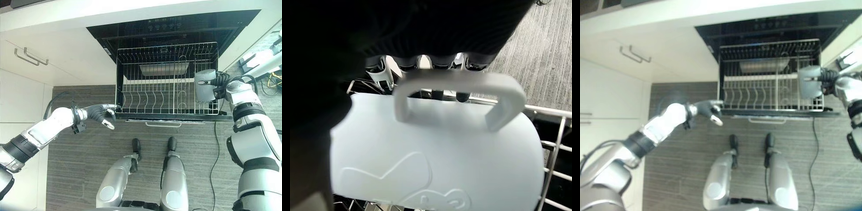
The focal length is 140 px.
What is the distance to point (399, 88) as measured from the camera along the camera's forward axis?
0.072m

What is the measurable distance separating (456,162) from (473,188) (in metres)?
0.022

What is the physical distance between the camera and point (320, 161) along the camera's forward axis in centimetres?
6.6

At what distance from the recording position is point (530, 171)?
100mm

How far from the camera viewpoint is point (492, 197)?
0.099 metres

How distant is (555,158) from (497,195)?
0.322ft

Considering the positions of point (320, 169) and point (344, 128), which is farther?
point (344, 128)

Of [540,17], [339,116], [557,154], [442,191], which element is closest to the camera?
[339,116]

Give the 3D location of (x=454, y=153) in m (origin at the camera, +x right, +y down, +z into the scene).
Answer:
(0.021, 0.029, 0.099)

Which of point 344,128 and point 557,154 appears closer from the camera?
point 344,128

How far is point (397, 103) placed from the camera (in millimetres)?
84

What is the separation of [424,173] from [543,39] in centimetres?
85.6

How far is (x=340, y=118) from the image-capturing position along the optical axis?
68mm

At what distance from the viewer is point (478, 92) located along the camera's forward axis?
68 millimetres

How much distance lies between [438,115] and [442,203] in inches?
2.46

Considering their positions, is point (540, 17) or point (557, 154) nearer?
point (557, 154)

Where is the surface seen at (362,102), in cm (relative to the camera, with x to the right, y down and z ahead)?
(-4.7, -0.8, 10.4)

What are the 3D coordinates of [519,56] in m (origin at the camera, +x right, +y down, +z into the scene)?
(0.454, -0.265, 0.669)

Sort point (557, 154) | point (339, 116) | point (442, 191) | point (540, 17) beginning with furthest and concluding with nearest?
point (540, 17), point (557, 154), point (442, 191), point (339, 116)

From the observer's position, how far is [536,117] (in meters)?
0.158

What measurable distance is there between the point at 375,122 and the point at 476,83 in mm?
74

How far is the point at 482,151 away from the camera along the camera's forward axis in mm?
100

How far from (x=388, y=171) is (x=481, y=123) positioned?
75 mm
